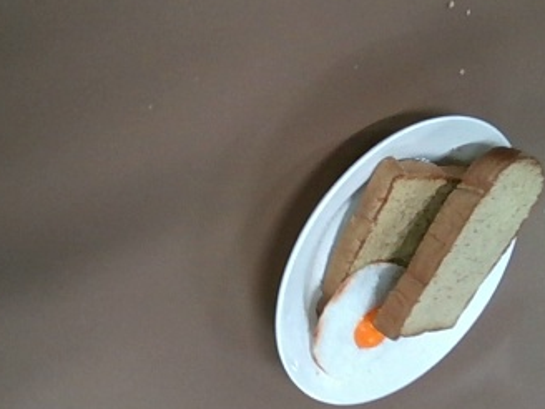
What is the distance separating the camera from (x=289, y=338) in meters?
0.408

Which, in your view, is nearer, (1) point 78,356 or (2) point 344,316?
(1) point 78,356

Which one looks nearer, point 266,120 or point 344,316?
point 266,120

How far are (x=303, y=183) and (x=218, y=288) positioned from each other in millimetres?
83

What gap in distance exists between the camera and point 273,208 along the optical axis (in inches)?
15.51

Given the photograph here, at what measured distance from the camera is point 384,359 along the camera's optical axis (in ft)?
1.574

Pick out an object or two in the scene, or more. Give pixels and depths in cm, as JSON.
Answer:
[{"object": "fried egg", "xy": [353, 320], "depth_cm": 43.0}]

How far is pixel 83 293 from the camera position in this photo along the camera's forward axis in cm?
34.1

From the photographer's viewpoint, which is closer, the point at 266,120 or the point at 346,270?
the point at 266,120

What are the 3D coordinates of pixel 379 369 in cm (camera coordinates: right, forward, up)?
(8.1, 48.2, -12.5)

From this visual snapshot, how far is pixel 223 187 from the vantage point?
367 millimetres

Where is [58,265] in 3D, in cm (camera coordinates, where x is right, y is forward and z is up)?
(-11.0, 32.7, -3.1)

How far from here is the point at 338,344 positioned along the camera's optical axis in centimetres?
43.6

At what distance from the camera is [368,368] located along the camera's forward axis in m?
0.473

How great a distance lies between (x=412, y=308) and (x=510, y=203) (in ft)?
0.312

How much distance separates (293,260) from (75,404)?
5.99 inches

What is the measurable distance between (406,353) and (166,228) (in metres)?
0.232

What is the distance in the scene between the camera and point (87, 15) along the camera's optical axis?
11.46 inches
